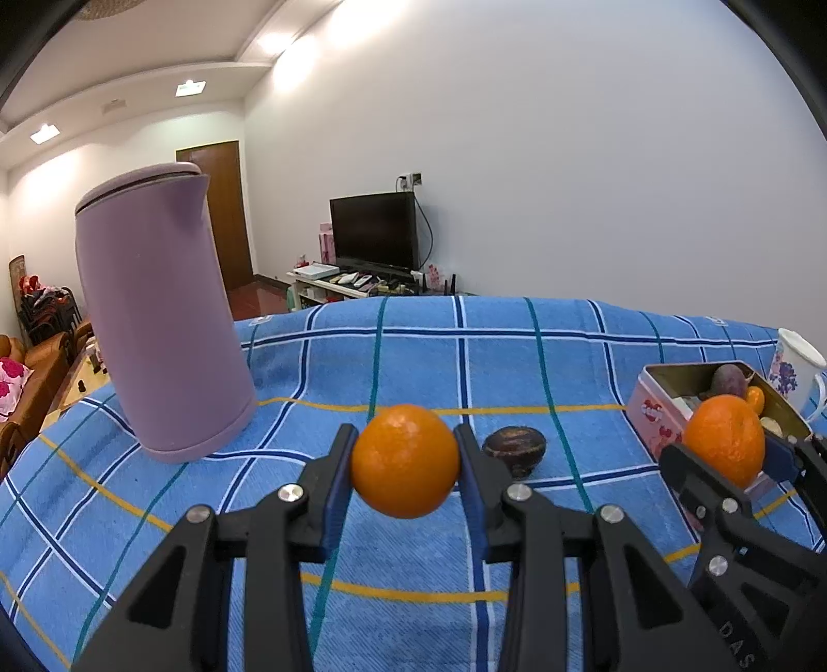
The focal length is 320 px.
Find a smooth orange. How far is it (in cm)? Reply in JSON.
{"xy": [406, 453], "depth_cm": 9.1}
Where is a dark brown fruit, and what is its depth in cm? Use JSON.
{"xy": [521, 446], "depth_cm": 18.5}
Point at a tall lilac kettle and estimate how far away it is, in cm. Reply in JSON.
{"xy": [148, 262], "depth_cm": 15.2}
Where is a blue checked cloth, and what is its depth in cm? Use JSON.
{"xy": [406, 563], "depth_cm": 14.1}
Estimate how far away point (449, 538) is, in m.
0.155
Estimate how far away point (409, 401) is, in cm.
26.7
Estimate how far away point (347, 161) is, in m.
1.911
